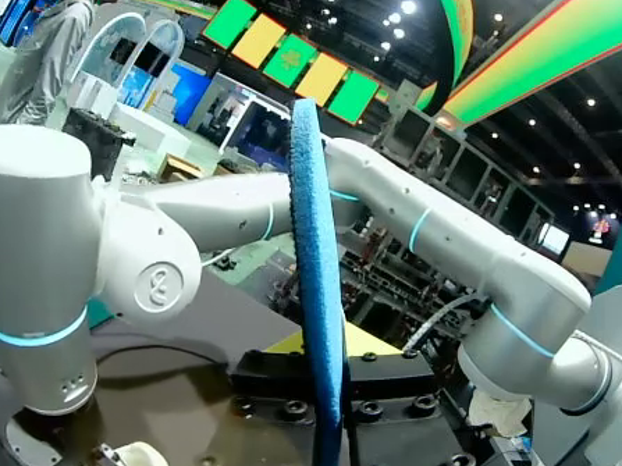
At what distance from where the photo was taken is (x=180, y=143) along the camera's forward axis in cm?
499.7

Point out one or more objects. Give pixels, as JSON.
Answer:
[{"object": "insole", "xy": [317, 301]}]

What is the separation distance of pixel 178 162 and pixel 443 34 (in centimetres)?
485.3

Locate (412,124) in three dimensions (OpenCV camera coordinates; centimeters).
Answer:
(79.8, -86.8, 214.1)

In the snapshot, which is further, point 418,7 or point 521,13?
point 418,7

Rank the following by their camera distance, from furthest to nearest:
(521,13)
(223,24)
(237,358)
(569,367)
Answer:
(223,24)
(521,13)
(237,358)
(569,367)

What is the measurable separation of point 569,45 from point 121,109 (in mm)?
7461

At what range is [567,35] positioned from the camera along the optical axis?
2.167 m

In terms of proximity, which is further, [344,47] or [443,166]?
[344,47]

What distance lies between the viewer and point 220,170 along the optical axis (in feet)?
10.286

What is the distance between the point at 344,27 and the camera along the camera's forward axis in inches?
244.64

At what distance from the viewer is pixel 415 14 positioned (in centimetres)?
431.5

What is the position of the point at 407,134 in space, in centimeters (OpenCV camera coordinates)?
(75.3, -78.7, 216.4)

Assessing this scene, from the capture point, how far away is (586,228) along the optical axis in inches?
200.02

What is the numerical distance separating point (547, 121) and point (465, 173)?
5081 mm

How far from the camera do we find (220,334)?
0.746 meters

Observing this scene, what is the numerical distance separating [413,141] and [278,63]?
6.161 metres

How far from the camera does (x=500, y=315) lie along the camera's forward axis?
0.291m
